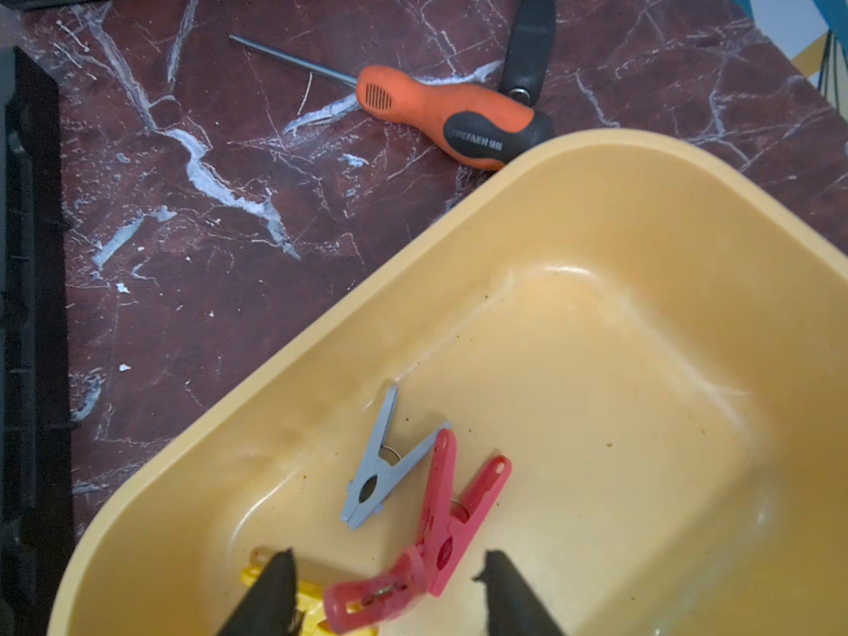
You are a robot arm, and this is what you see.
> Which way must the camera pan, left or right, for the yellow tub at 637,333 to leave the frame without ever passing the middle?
Left
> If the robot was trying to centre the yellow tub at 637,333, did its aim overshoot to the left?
Yes
